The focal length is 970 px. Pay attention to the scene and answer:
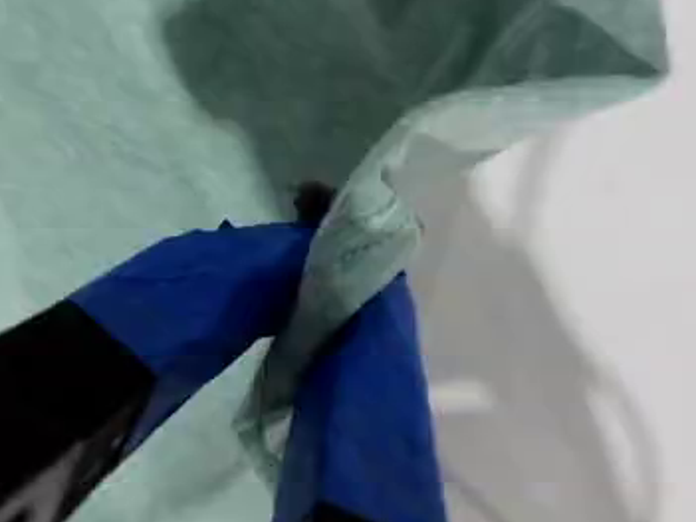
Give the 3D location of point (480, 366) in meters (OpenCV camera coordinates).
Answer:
(0.036, 0.028, 0.263)

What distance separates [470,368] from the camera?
10.39 inches

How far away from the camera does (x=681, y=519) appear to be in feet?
0.854

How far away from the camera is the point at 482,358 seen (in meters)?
0.262

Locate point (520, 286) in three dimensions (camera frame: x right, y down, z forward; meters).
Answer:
(0.044, 0.007, 0.251)

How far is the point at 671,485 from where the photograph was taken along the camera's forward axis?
25.7cm

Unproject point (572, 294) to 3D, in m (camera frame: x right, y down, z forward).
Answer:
(0.057, 0.009, 0.247)

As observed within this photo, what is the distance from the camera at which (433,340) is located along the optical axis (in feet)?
0.866

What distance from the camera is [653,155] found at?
227 mm

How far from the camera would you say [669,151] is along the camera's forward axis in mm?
226

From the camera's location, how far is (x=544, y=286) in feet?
0.815

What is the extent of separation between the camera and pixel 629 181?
23.1 cm
